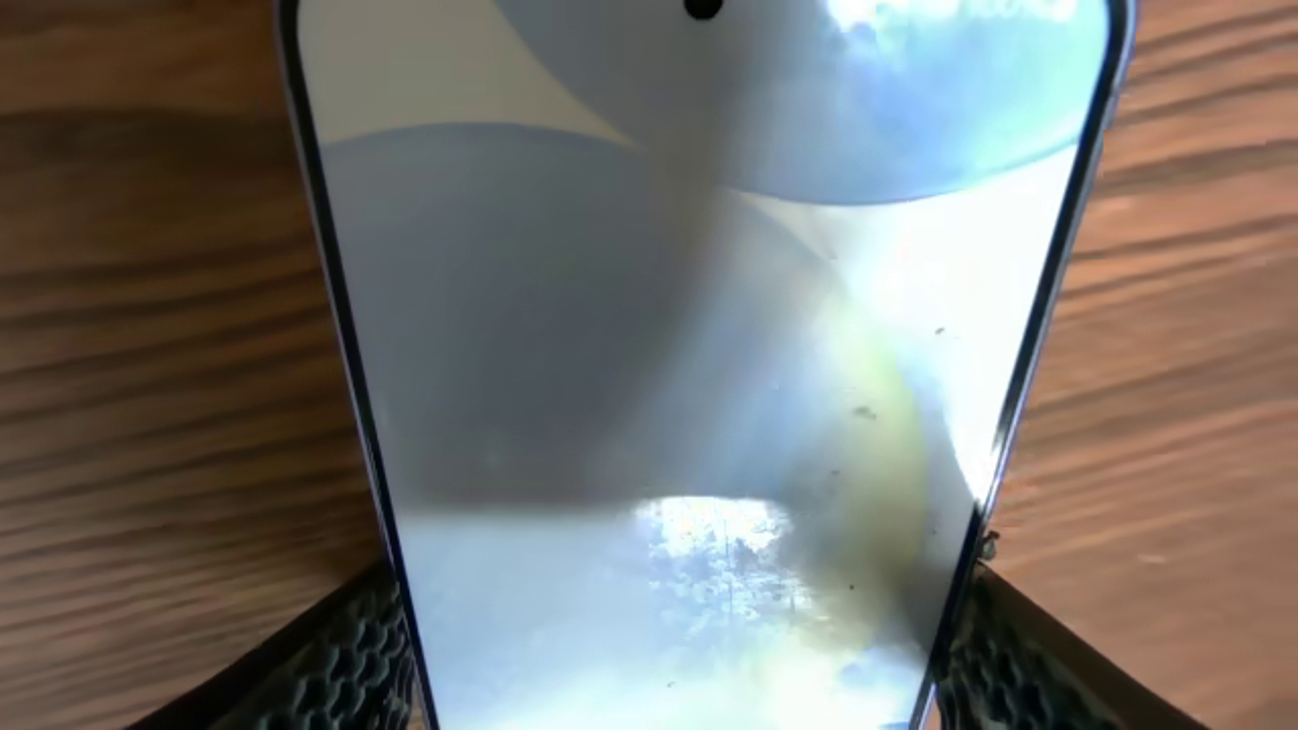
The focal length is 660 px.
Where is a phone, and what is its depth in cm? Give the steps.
Position in the image: (690, 366)
Endpoints: (347, 365), (1035, 365)
Apparent size = 1035 - 347 = 688 px
Real size ~ 7.6 cm
Distance = focal length * real size / apparent size = 660 * 7.6 / 688 = 7.3 cm
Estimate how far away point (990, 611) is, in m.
0.078
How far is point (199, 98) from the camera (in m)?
0.066
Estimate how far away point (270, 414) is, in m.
0.083
